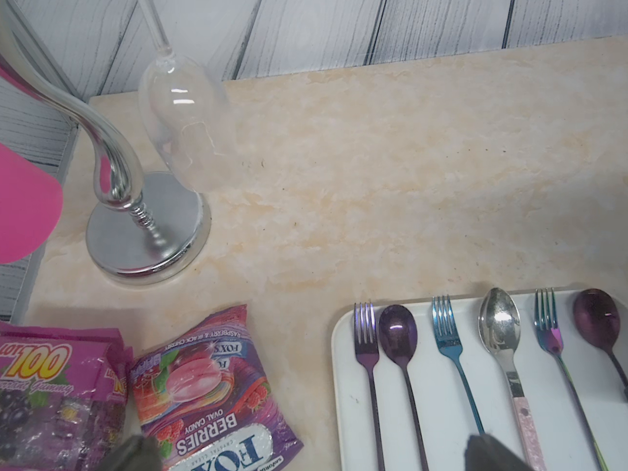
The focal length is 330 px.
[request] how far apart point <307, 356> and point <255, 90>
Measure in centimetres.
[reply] Looks like 40 centimetres.
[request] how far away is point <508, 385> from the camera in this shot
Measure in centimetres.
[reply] Depth: 31 centimetres.
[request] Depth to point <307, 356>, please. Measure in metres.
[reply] Roughly 0.32 metres.
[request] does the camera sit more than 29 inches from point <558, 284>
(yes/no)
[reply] No
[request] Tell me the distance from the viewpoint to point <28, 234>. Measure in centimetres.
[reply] Estimated at 25 centimetres.
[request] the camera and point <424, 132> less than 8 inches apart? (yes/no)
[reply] No
